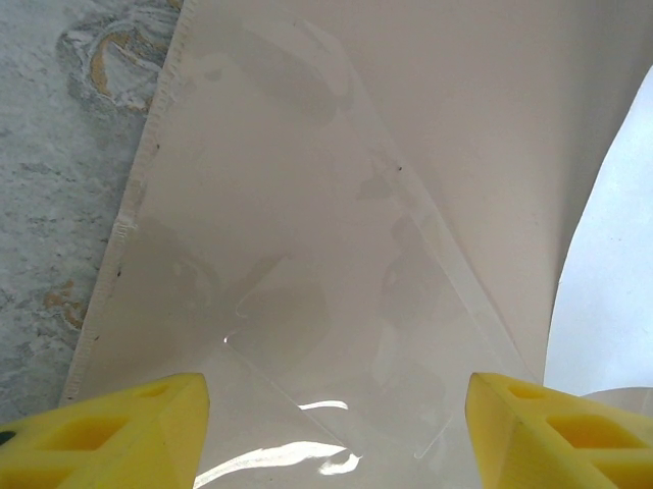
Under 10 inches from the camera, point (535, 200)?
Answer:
Yes
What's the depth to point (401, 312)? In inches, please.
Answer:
5.4 inches
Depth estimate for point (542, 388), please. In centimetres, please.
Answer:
7.9 centimetres
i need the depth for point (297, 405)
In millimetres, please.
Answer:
125 millimetres
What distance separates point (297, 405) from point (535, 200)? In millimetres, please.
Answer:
119 millimetres
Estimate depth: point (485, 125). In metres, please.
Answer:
0.142 metres
